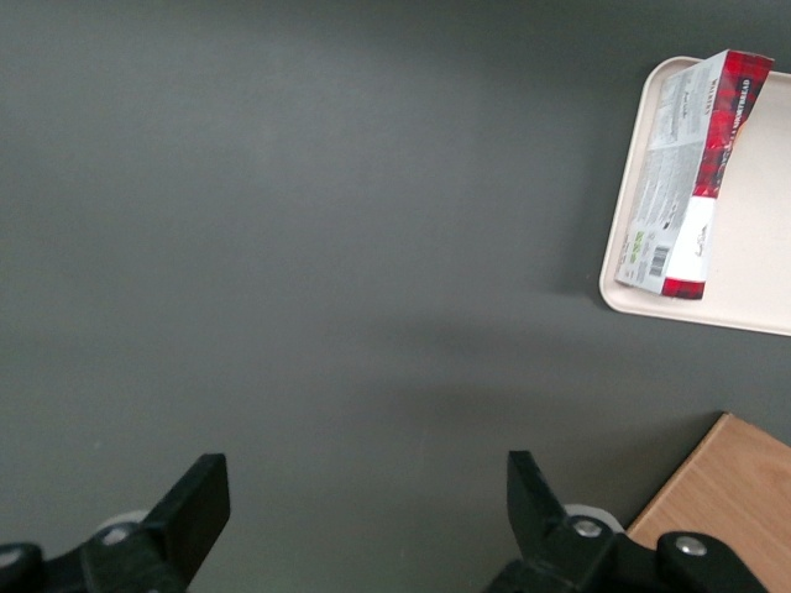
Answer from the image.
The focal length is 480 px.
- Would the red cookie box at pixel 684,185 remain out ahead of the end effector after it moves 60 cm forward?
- No
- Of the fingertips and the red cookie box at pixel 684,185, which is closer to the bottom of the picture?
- The fingertips
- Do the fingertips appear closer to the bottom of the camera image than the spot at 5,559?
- No
